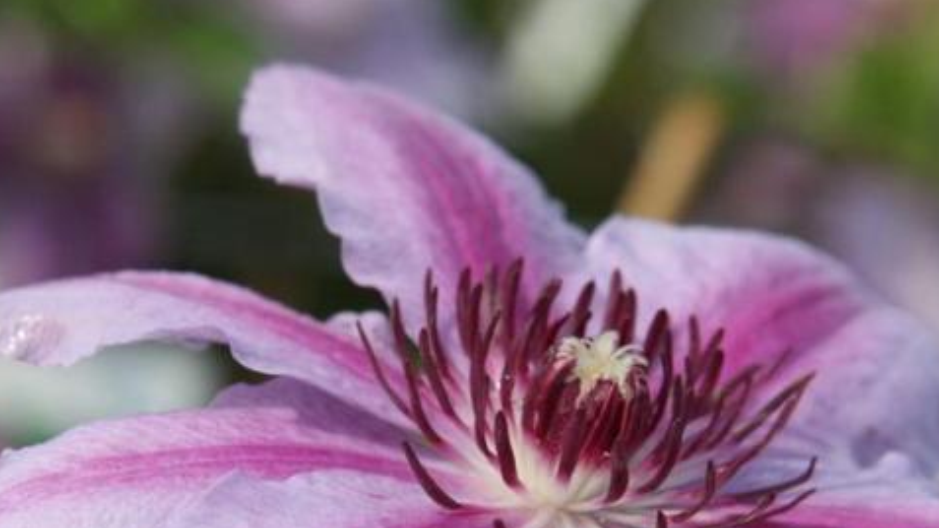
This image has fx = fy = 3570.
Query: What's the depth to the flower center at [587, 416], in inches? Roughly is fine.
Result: approx. 14 inches
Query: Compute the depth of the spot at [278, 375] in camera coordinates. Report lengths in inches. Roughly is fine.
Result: approx. 14 inches
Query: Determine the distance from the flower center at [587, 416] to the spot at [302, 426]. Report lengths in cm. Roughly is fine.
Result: approx. 3 centimetres
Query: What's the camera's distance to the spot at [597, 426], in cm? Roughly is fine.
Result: approx. 37 centimetres
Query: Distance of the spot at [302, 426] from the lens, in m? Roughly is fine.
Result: approx. 0.36 metres
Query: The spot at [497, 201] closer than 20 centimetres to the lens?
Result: no
